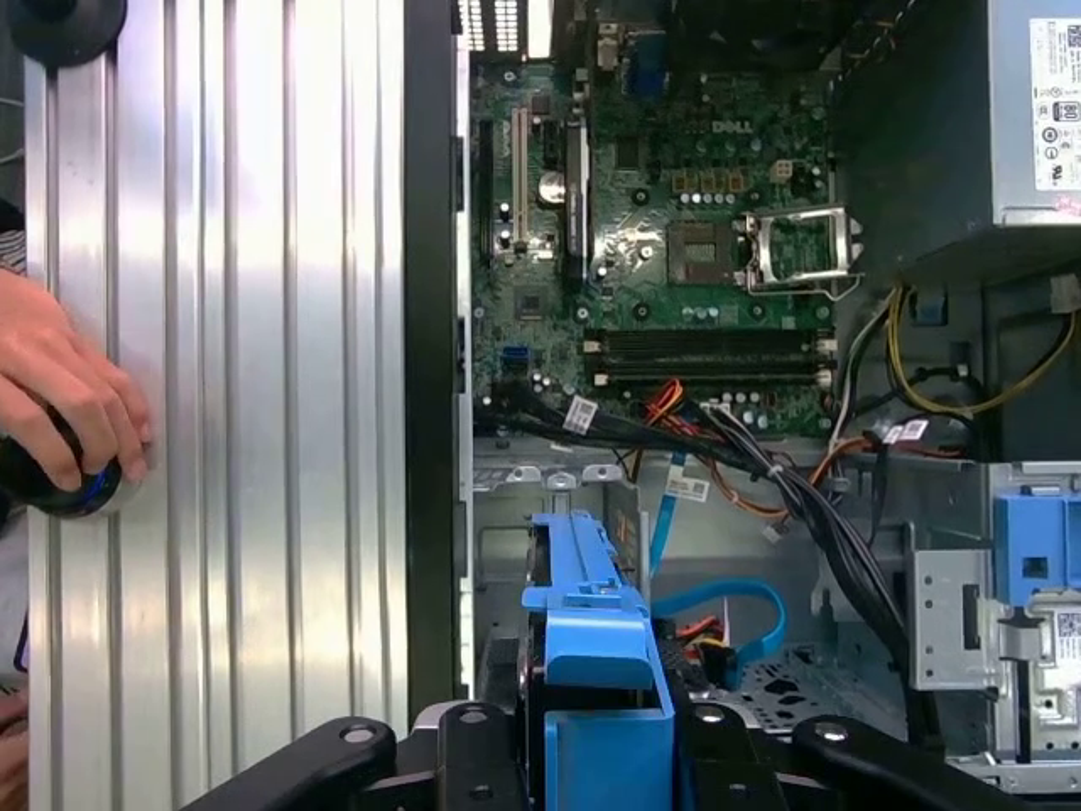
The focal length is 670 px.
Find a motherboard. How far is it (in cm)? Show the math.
Pixel: (620, 169)
Edge pixels: (651, 36), (654, 391)
Apparent size = √((654 - 651)² + (391 - 36)²) = 355 px
Real size ≈ 21.8 cm
Distance from the camera = focal length · real size / apparent size = 670 · 21.8 / 355 = 41.1 cm
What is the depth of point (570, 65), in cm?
43.3
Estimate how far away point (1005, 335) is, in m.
0.435
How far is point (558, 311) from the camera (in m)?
0.433
